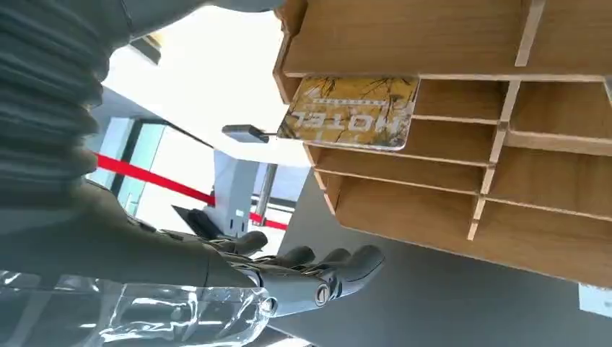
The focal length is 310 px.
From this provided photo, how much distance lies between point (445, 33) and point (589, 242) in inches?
6.61

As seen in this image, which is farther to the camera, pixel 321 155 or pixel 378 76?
pixel 321 155

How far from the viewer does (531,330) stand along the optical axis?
0.796ft

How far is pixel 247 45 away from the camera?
0.947ft

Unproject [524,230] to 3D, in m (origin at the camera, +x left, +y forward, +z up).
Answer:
(-0.144, 0.205, -0.036)

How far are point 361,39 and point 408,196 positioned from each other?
0.133 metres

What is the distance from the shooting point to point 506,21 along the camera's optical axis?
0.389 feet

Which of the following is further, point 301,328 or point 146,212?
point 146,212

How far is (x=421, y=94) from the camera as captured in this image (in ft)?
0.495

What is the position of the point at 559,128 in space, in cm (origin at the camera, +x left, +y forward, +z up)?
(-10.5, 12.8, 2.0)

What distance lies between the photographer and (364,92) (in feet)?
0.443

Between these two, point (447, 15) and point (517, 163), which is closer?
point (447, 15)

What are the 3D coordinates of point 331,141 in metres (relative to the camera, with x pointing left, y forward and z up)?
(-0.010, 0.124, 0.014)

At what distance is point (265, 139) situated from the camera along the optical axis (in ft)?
1.790

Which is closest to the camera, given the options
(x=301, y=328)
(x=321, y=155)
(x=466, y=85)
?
(x=466, y=85)

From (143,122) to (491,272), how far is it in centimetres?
390.1

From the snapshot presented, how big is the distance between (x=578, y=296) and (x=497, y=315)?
2.47 inches

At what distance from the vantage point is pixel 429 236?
22.2 cm

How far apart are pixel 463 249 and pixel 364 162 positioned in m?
0.092

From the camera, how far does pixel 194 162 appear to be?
3.714m

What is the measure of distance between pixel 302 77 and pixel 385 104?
53 mm

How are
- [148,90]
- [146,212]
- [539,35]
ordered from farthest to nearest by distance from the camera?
1. [146,212]
2. [148,90]
3. [539,35]

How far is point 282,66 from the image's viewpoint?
0.157m
